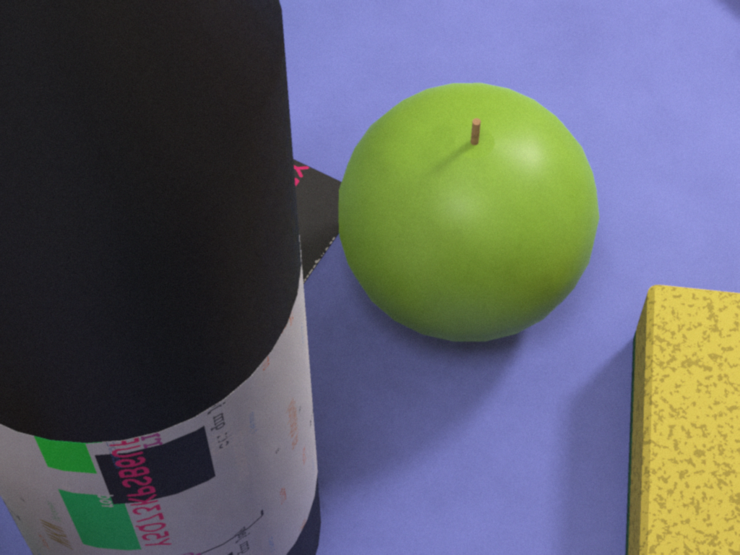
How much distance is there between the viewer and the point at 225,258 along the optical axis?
0.28 meters

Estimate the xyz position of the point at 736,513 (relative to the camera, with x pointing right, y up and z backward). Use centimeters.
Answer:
(10.7, -6.9, -43.5)

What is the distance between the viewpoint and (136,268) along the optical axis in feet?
0.86

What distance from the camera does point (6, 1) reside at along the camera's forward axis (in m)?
0.23

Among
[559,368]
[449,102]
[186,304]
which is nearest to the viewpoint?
[186,304]

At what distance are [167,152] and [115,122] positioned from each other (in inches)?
0.44

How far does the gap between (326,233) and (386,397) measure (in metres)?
0.07

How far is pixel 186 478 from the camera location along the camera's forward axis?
1.114 feet

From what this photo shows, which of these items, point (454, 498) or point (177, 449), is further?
point (454, 498)

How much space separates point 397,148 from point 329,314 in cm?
7.7

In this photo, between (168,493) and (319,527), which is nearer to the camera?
(168,493)

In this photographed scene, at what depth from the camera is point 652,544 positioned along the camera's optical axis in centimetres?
43.0

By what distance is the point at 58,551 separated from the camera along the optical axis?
1.255 feet

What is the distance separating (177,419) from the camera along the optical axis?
31.5cm

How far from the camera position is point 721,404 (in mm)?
453

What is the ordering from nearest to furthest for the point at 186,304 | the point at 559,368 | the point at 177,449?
1. the point at 186,304
2. the point at 177,449
3. the point at 559,368

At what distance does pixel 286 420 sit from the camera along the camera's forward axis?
0.36 meters

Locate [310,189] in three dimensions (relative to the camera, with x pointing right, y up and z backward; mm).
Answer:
(-21, 31, -534)

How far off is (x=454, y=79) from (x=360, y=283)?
0.12 m

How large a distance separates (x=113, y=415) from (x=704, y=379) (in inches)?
8.57

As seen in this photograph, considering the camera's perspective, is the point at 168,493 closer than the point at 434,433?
Yes

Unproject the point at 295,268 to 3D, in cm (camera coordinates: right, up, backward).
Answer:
(-1.6, 0.2, -32.5)

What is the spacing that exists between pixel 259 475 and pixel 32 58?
0.519ft
